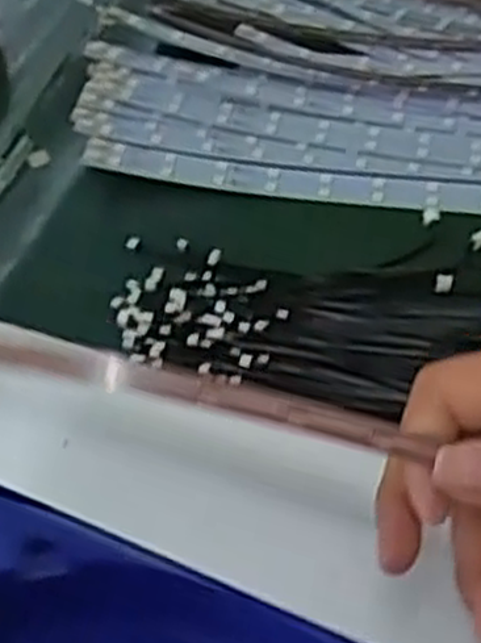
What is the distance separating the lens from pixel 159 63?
57.6 centimetres

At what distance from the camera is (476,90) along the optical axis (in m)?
0.55

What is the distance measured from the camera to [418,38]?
0.58 m

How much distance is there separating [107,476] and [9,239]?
0.523 feet

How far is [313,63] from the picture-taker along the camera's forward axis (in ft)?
1.89

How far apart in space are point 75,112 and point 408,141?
0.19 m

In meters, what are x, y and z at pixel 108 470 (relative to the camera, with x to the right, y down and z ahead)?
(-0.054, 0.060, 0.415)

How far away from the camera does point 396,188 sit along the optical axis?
0.52m

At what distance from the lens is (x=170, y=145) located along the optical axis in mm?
540

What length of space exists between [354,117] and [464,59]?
81 mm

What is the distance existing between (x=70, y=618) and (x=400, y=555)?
11.5cm

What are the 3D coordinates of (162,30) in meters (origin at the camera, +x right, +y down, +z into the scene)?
(-0.048, -0.176, 0.591)

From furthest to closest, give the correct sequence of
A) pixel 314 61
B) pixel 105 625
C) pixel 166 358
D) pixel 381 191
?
pixel 314 61, pixel 381 191, pixel 166 358, pixel 105 625

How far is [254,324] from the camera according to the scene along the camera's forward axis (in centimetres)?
44.7

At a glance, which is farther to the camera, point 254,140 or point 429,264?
point 254,140

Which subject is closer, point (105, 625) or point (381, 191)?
point (105, 625)

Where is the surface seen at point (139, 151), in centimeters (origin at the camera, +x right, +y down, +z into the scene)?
(-5.5, -9.2, 53.5)

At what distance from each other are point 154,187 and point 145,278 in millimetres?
63

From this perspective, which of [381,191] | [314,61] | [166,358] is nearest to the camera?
[166,358]

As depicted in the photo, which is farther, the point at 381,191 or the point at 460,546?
the point at 381,191

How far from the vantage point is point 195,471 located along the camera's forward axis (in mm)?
412

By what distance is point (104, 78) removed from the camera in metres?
0.56

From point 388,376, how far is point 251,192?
0.473 ft
